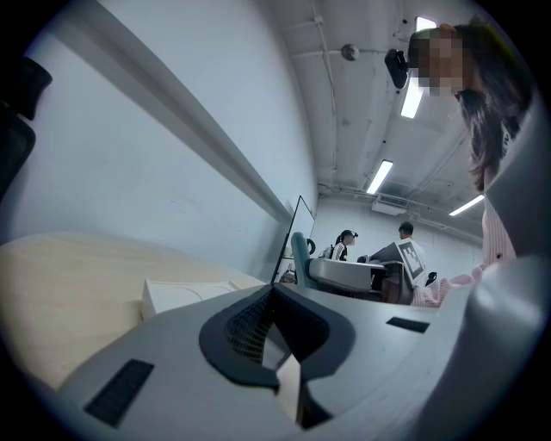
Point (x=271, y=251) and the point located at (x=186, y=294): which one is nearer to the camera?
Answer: The point located at (x=186, y=294)
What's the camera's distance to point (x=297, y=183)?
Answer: 2.01 m
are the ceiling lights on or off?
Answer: they're on
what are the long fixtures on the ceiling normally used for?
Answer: lighting up the room
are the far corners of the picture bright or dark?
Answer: dark, nearly black
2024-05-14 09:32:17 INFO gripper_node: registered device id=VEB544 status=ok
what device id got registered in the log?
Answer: the registered device id is VEB544.
